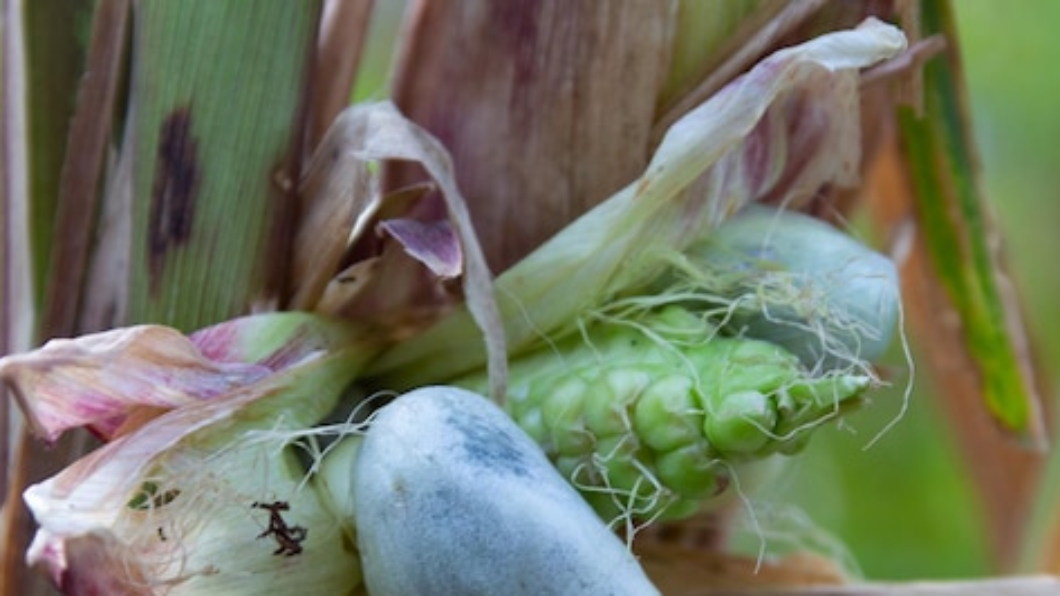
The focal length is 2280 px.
Question: Report the depth value at the papery husk leaf seen at 680,196. (in m)
Answer: 0.261

Question: What is the distance between pixel 449,110 and the papery husk leaf seen at 680,196, measured point to point, in m?
Answer: 0.032

Question: Quick one: pixel 447,514 or pixel 444,119, which is farther out from the camera?
Answer: pixel 444,119

Question: Pixel 124,462 — depth, in m?
Answer: 0.242

Question: How far is pixel 124,462 away from pixel 444,119, in m?
Answer: 0.061

Question: camera to pixel 449,110 distance pls
(in m)
Answer: 0.273

